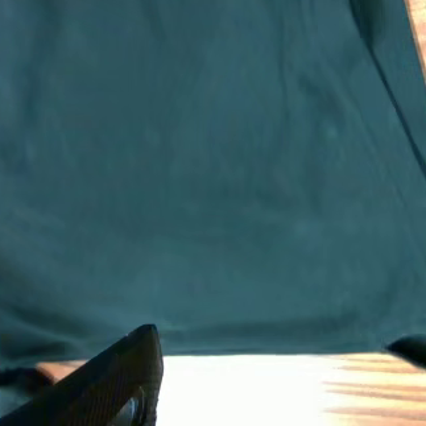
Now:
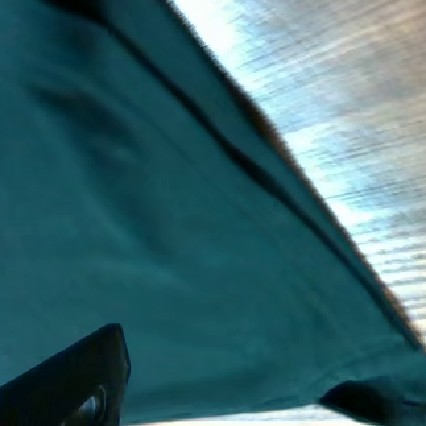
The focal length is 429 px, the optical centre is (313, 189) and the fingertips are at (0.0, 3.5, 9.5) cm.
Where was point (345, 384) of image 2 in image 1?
[408, 337]
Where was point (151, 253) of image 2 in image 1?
[305, 208]
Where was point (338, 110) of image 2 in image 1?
out of view
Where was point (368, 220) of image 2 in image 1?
out of view
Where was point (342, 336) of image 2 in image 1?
out of view
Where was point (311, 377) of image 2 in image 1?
[389, 327]
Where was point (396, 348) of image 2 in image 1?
out of view
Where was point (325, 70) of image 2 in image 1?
out of view
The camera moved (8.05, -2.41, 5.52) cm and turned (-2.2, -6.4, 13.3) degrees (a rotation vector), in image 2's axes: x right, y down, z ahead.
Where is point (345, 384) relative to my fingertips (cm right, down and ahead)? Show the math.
Match in image 1: (408, 337)
Lens distortion: small
Without the rotation = (408, 337) rotated by (2.2, 6.4, -13.3) degrees = (489, 292)
Parallax in x = 489 - 345 = 144 px
Pixels from centre = 489 - 313 = 176 px
Depth = (focal length × move right - pixels from centre × move ahead) / parallax = (429 × 8.05 - 176 × 5.52) / 144 = (3453.45 - 971.52) / 144 = 2481.93 / 144 = 17.2 cm
Right of the camera = (x - centre x) × depth / focal length = (345 - 313) × 17.2 / 429 = 1.3 cm
Down from the camera = (y - centre y) × depth / focal length = (384 - 189) × 17.2 / 429 = 7.8 cm
From the fingertips = (right, down, depth) - fingertips = (1.3, 7.8, 17.2) - (0.0, 3.5, 9.5) = (1.3, 4.3, 7.7) cm
Would the fingertips close on that exact spot? no
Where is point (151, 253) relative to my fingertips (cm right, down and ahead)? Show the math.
Match in image 1: (305, 208)
Lens distortion: small
Without the rotation = (305, 208) rotated by (2.2, 6.4, -13.3) degrees = (355, 187)
Parallax in x = 355 - 151 = 204 px
Pixels from centre = 355 - 313 = 42 px
Depth = (focal length × move right - pixels from centre × move ahead) / parallax = (429 × 8.05 - 42 × 5.52) / 204 = (3453.45 - 231.84) / 204 = 3221.61 / 204 = 15.8 cm
Right of the camera = (x - centre x) × depth / focal length = (151 - 313) × 15.8 / 429 = -6.0 cm
Down from the camera = (y - centre y) × depth / focal length = (253 - 189) × 15.8 / 429 = 2.4 cm
From the fingertips = (right, down, depth) - fingertips = (-6.0, 2.4, 15.8) - (0.0, 3.5, 9.5) = (-6.0, -1.1, 6.3) cm
Would the fingertips close on that exact spot? no
